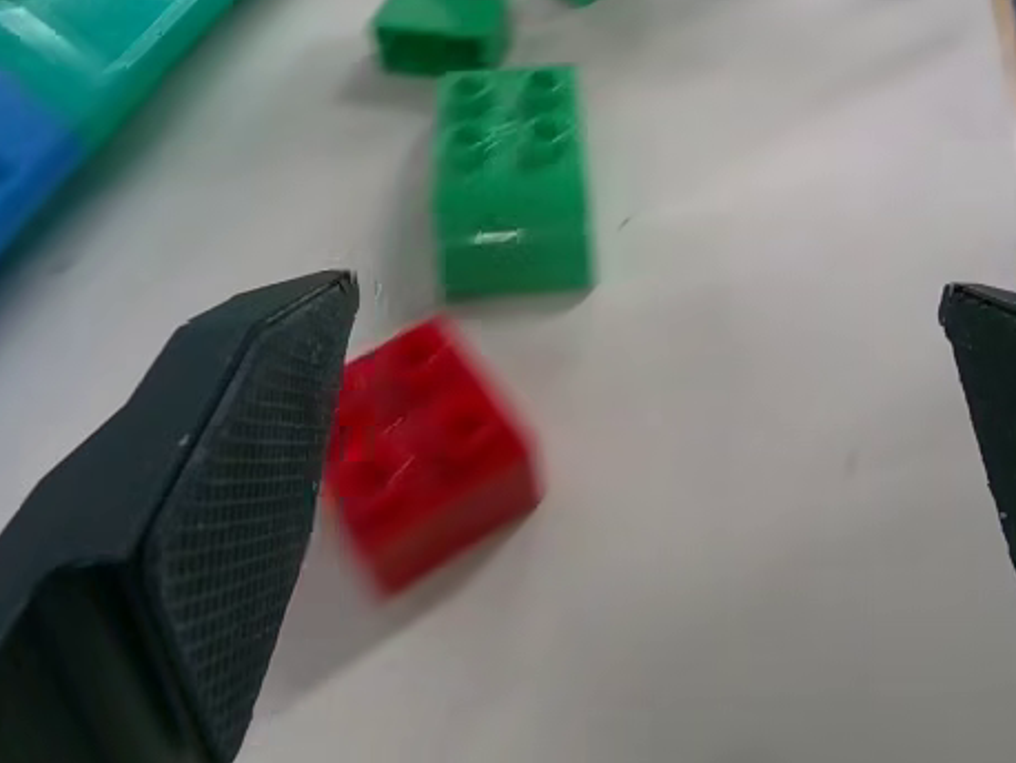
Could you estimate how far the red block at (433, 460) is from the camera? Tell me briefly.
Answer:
In camera coordinates, the red block at (433, 460) has a depth of 13.3 cm.
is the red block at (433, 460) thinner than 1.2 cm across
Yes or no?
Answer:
no
